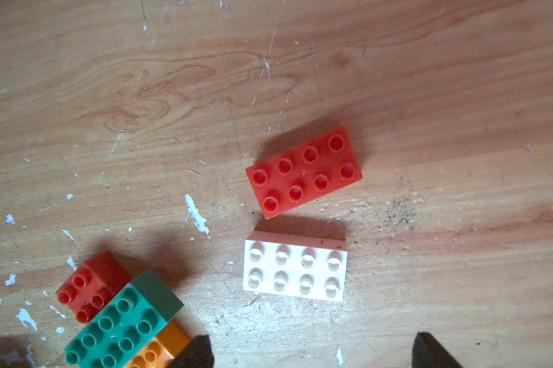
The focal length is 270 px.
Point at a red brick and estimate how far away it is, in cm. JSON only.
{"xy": [304, 172], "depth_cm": 16.3}
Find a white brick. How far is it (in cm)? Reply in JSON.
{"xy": [295, 270], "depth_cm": 17.1}
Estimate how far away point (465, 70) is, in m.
0.17
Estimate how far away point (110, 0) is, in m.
0.17
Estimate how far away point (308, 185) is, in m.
0.16
